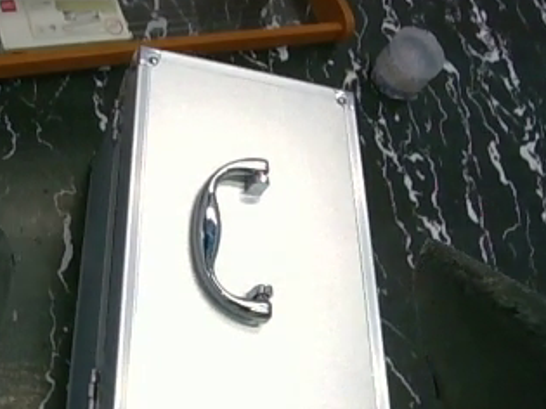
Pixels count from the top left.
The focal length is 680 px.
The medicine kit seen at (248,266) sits 38.8 cm from the camera.
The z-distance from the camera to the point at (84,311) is 44.0 cm.
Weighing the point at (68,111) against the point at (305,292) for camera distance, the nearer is the point at (305,292).
